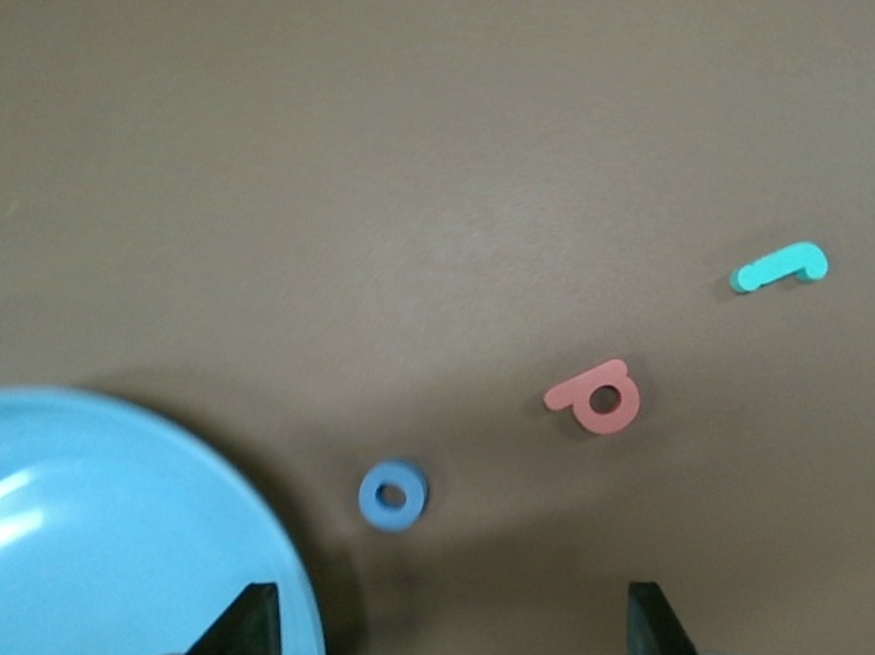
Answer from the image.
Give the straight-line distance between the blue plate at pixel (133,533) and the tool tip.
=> 136 mm.
